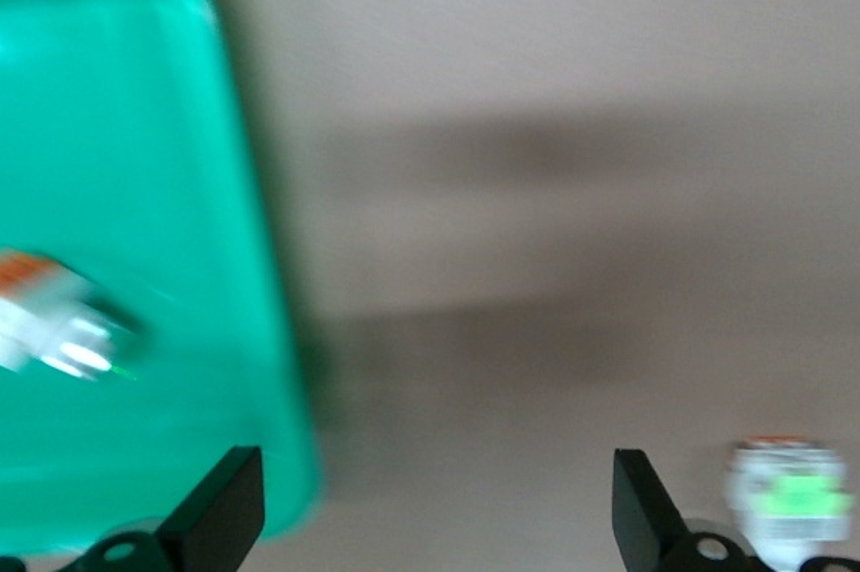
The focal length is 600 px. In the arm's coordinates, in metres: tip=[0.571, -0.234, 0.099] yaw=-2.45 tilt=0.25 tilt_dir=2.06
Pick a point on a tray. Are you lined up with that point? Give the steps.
Tray: at (120, 141)
Spot straight below the gripper: (466, 294)
Gap right in the picture ~ -0.147 m
Gap up in the picture ~ 0.072 m
Picture right, in the arm's axes = (cos(yaw), sin(yaw)) = (cos(-2.45), sin(-2.45)) = (-0.770, -0.638)
Picture up, in the arm's axes = (-sin(yaw), cos(yaw)) = (0.638, -0.770)
Move = gap right * picture right + gap up * picture up = -0.147 * (-0.770, -0.638) + 0.072 * (0.638, -0.770) = (0.159, 0.038) m
Goal = tip + move = (0.571, -0.234) + (0.159, 0.038) = (0.730, -0.196) m
Distance to move = sqrt(0.159**2 + 0.038**2) = 0.163 m
Lined up (within 0.02 m)? 0.163 >= 0.02, so no
